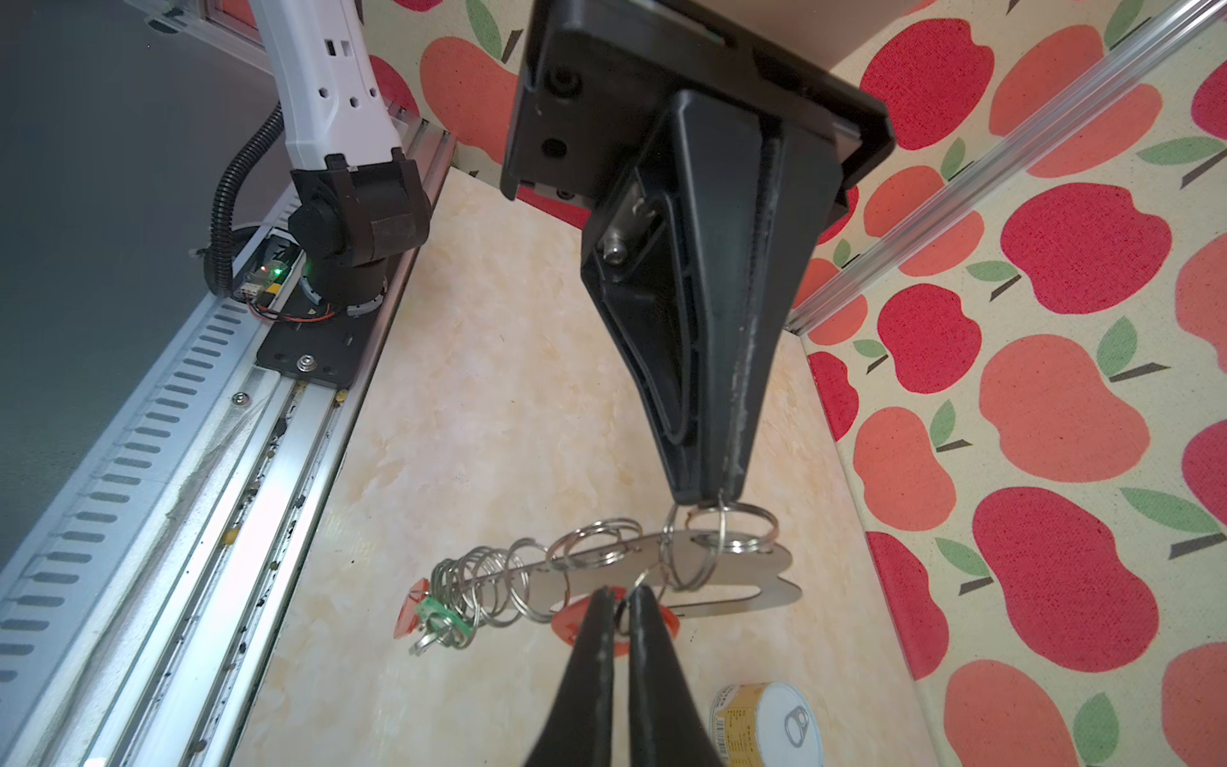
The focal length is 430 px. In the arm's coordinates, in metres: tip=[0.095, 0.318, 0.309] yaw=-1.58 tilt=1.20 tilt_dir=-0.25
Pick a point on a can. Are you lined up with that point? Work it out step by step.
Can: pixel (764, 728)
Spot straight below the gripper: (391, 689)
Offset right in the image ≈ 0.286 m
Offset up in the image ≈ -0.022 m
Image right, in the arm's axes = (cos(yaw), sin(yaw)) = (cos(-1.58), sin(-1.58)) = (-0.009, -1.000)
Image up, in the arm's axes = (-sin(yaw), cos(yaw)) = (1.000, -0.009)
Move = offset right × image right + offset up × image up = 0.286 × (-0.009, -1.000) + (-0.022) × (1.000, -0.009) = (-0.025, -0.286) m
New position = tip + move = (0.095, 0.318) + (-0.025, -0.286) = (0.070, 0.032) m
Distance to move = √((-0.025)² + (-0.286)²) = 0.287 m
Lined up (within 0.02 m)? 0.287 ≥ 0.02, so no
